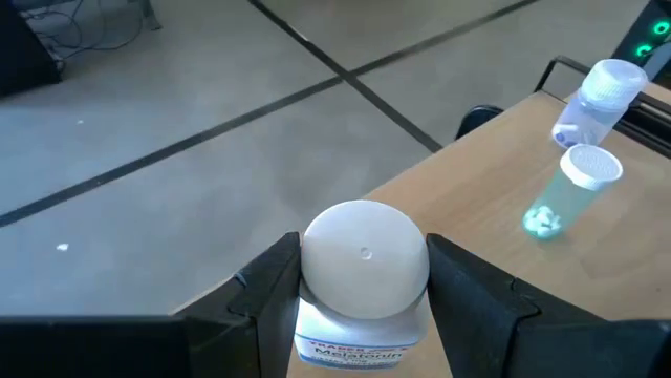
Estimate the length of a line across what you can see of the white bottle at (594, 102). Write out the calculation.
Real size ≈ 3.3 cm
Endpoints: (579, 90), (617, 119)
Size in the image = √((617 - 579)² + (119 - 90)²) = 48 px
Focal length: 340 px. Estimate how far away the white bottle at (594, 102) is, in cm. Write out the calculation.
Distance = focal length · real size / size in the image = 340 · 3.3 / 48 = 23.4 cm
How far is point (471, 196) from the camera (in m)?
0.23
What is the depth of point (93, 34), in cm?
221.3
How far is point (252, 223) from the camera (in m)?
1.34
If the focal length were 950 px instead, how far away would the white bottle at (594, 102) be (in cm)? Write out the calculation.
Distance = focal length · real size / size in the image = 950 · 3.3 / 48 = 65.3 cm
